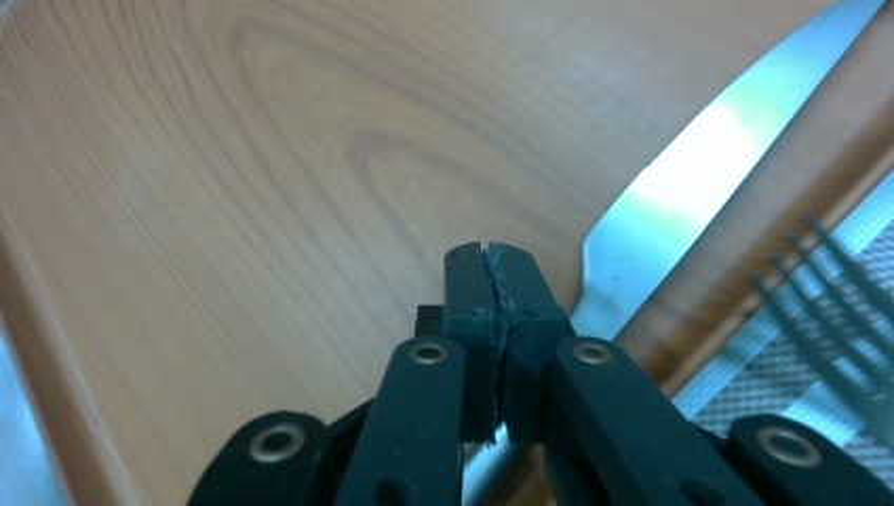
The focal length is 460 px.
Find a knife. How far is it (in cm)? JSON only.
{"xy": [684, 190], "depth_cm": 11.3}
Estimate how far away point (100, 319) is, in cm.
17.2
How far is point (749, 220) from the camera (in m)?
0.110
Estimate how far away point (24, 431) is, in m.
0.156
